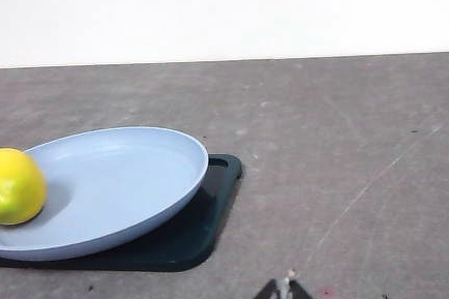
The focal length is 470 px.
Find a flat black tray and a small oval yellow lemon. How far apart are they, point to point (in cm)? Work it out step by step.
Flat black tray: at (186, 239), depth ≈ 35.2 cm
Small oval yellow lemon: at (5, 184), depth ≈ 34.5 cm
Gap in the image plane ≈ 13.8 cm
Depth gap = 35.2 - 34.5 = 0.7 cm
Distance = sqrt(gap in the image plane^2 + depth gap^2) = sqrt(13.8^2 + 0.7^2) = 13.8 cm
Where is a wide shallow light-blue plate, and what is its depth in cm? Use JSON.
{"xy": [119, 178], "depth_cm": 42.3}
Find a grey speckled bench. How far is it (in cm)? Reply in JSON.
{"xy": [410, 214], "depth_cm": 36.9}
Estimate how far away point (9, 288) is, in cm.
32.5
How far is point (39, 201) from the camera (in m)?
0.370
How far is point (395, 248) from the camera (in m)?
0.336
